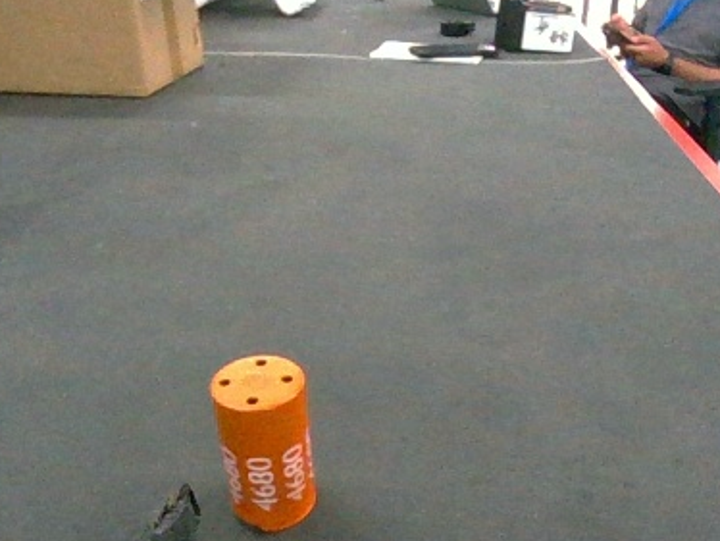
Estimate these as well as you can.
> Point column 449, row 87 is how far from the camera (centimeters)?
129 centimeters
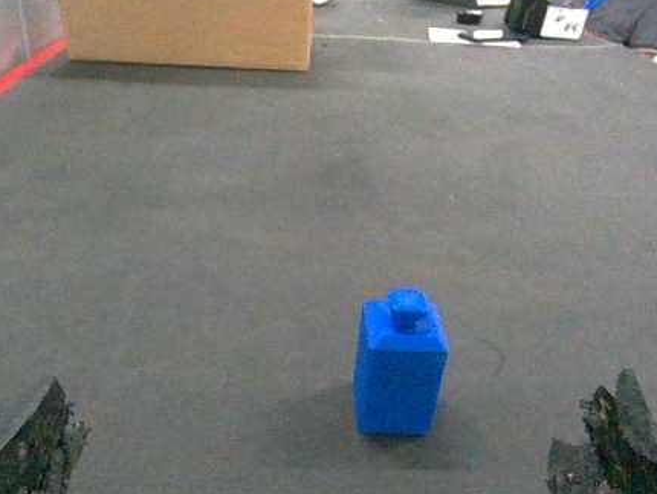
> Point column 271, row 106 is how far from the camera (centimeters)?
98 centimeters
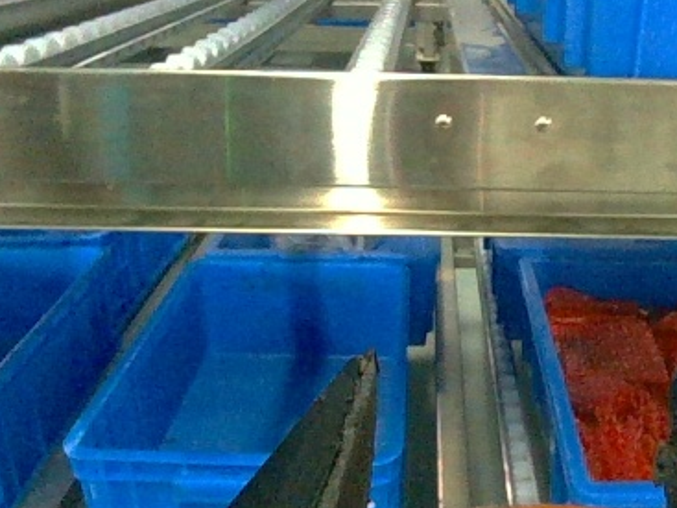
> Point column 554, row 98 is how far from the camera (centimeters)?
40 centimeters
